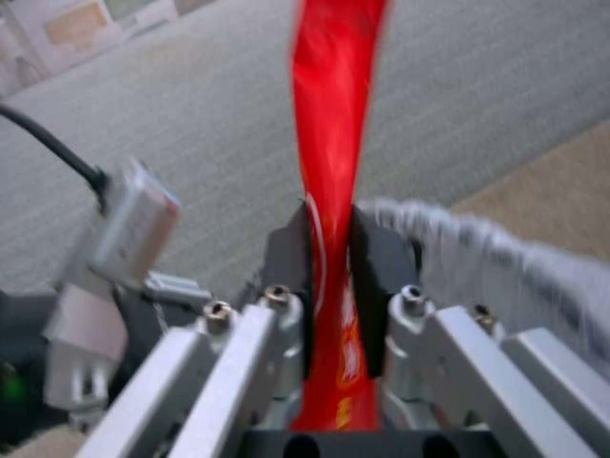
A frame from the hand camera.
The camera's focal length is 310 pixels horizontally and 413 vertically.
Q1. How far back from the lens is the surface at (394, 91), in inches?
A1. About 39.5 in.

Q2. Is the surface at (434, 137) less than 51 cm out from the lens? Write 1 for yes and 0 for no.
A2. 0

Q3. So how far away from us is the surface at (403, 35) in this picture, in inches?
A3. About 47.8 in.

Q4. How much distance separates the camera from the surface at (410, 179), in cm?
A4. About 76.0 cm.

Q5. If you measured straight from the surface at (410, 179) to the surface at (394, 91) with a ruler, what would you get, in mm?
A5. About 350 mm.

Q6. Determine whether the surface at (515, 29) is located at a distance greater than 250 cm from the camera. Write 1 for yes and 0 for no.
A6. 0

